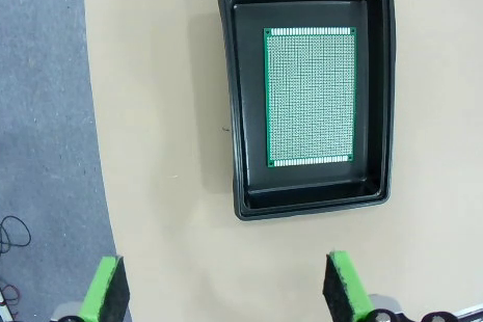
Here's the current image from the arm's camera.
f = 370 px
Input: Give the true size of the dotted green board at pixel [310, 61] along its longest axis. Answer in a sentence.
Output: It's 119 mm long.
